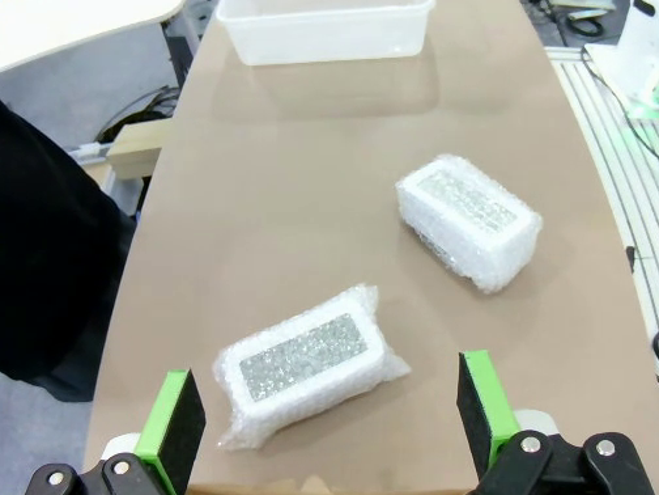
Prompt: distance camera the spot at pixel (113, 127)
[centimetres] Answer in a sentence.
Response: The spot at pixel (113, 127) is at a depth of 202 cm.

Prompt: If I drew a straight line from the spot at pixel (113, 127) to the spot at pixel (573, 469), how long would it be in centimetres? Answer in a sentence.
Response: The straight-line distance between the spot at pixel (113, 127) and the spot at pixel (573, 469) is 228 cm.

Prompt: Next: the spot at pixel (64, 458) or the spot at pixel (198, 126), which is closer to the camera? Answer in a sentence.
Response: Between the spot at pixel (64, 458) and the spot at pixel (198, 126), the one more in the foreground is the spot at pixel (198, 126).

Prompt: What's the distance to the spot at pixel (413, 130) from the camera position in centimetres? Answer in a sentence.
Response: The estimated depth of the spot at pixel (413, 130) from the camera is 61 cm.

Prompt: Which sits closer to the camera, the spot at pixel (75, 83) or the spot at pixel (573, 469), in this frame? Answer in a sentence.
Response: When the spot at pixel (75, 83) and the spot at pixel (573, 469) are compared by distance to the camera, the closer is the spot at pixel (573, 469).

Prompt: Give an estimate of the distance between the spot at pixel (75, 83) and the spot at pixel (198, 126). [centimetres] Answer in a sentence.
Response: A string stretched from the spot at pixel (75, 83) to the spot at pixel (198, 126) would measure 231 cm.

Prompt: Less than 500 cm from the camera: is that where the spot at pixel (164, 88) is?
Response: yes

